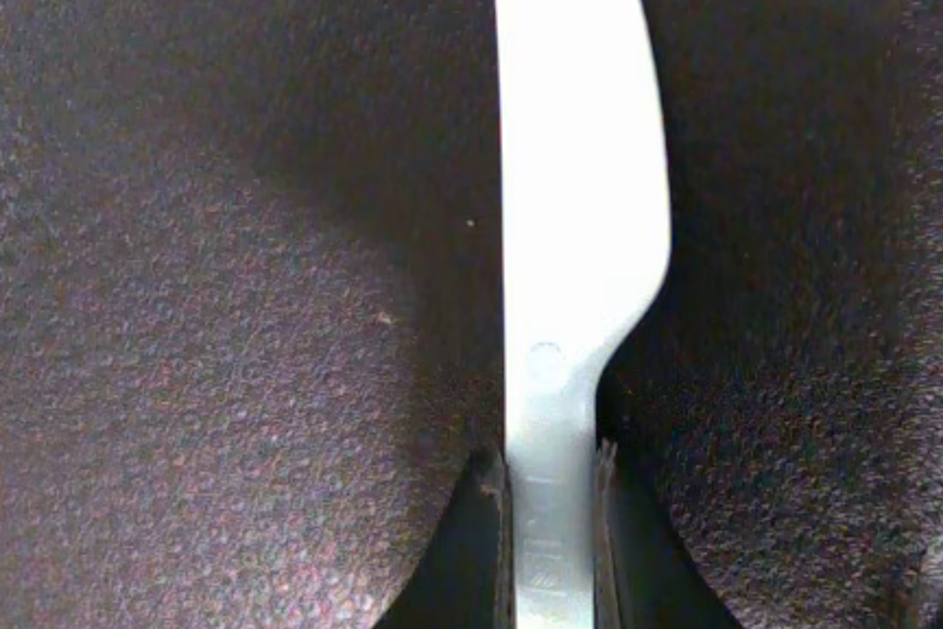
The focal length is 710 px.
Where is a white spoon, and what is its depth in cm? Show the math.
Pixel: (573, 140)
Endpoints: (502, 249), (668, 246)
Size in pixels = √((668 - 502)² + (249 - 246)²) = 166 px
Physical size ≈ 2.2 cm
Depth = focal length × physical size / size in pixels = 710 × 2.2 / 166 = 9.4 cm
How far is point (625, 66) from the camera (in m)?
0.090
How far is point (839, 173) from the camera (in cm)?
8.8
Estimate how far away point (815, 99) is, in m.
0.088
